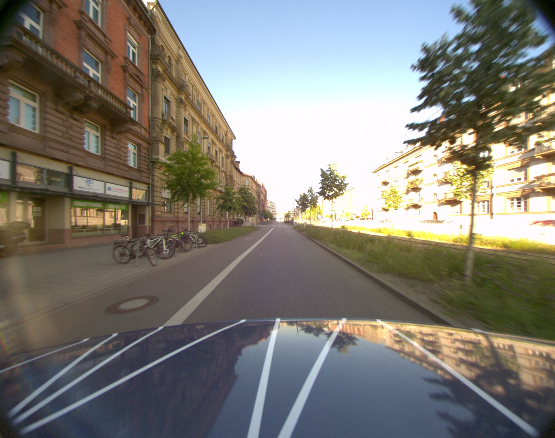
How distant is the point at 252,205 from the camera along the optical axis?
3405cm

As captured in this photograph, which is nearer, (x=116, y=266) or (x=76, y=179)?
(x=116, y=266)

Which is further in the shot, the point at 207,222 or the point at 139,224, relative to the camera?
the point at 207,222

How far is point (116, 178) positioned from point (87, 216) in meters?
3.82

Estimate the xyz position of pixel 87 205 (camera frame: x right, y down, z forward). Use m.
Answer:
(-10.54, -0.87, 10.76)

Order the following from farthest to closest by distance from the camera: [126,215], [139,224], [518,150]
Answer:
[139,224] → [126,215] → [518,150]

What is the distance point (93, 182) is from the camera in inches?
433

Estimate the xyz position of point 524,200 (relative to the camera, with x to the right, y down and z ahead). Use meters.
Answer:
(26.01, -2.15, 20.60)

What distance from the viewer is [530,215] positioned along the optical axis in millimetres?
19625

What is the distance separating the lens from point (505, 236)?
40.1 ft

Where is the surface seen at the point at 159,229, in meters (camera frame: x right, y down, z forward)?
(-10.13, 0.69, 16.55)

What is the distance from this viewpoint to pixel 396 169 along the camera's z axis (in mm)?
43553

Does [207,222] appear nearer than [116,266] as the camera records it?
No

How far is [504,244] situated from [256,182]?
226ft

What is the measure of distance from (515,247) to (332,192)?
944 centimetres

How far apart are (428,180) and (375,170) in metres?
19.3

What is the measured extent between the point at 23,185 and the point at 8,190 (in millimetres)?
1869

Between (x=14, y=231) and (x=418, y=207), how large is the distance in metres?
46.0

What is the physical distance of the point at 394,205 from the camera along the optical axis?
2331 cm

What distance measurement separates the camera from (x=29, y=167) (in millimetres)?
8305

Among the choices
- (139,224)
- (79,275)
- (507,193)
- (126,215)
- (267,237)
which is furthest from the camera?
(507,193)

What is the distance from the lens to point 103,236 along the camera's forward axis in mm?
11677

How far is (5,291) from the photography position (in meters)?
4.40
